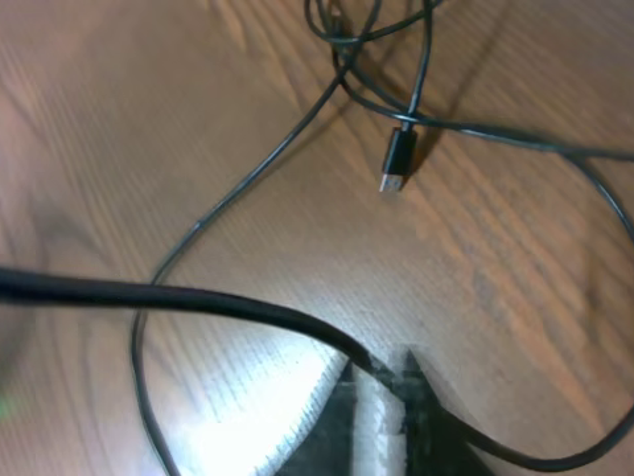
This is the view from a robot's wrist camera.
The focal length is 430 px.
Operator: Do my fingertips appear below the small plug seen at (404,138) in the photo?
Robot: yes
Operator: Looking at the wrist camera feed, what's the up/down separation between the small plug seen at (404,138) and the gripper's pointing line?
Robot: 1.7 cm up
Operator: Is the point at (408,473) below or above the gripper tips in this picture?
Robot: below
